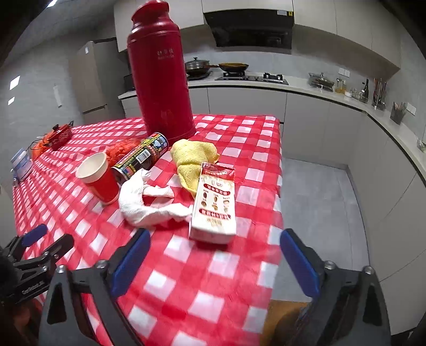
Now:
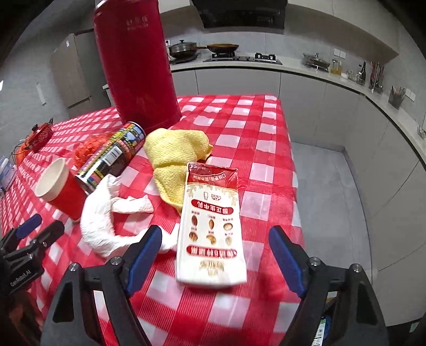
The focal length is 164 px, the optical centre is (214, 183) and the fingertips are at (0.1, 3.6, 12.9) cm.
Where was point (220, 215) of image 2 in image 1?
[221, 195]
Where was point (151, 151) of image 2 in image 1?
[176, 154]
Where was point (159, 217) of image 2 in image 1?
[178, 200]
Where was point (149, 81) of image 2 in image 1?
[172, 101]
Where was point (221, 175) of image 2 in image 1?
[224, 172]
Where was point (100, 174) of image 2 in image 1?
[133, 168]
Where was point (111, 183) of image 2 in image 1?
[143, 174]
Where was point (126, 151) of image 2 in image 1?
[153, 154]
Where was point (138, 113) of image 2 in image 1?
[162, 126]
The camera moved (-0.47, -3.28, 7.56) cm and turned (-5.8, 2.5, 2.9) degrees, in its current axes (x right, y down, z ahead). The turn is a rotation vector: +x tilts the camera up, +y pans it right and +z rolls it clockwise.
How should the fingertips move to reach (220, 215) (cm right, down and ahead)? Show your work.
In image 1: (221, 195)
Lens distortion: small
Corrected for the turn = (221, 195) rotated by (5.8, -2.5, -2.9) degrees = (214, 178)
Shift in y = 178 − 215 = -37 px
Pixels from centre = 178 − 183 = -5 px
Depth = (focal length × move down − pixels from centre × move ahead) / shift = (164 × (-3.28) − (-5) × 7.56) / (-37) = (-537.92 − (-37.8)) / (-37) = -500.12 / (-37) = 13.5 cm
Right of the camera = (x − centre x) × depth / focal length = (220 − 214) × 13.5 / 164 = 0.5 cm
Down from the camera = (y − centre y) × depth / focal length = (215 − 183) × 13.5 / 164 = 2.6 cm
Offset = (right, down, depth) − fingertips = (0.5, 2.6, 13.5) − (0.1, 3.6, 12.9) = (0.4, -1.0, 0.6) cm
Is that point where the fingertips would close? maybe
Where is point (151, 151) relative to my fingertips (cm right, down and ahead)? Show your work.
In image 1: (176, 154)
Lens distortion: too large to triangulate
Depth by eye ≈ 16.8 cm
Right of the camera ≈ -6.9 cm
Down from the camera ≈ -3.5 cm
Offset = (right, down, depth) − fingertips = (-6.9, -3.5, 16.8) − (0.1, 3.6, 12.9) = (-7.0, -7.1, 3.9) cm
Is that point where the fingertips would close? no
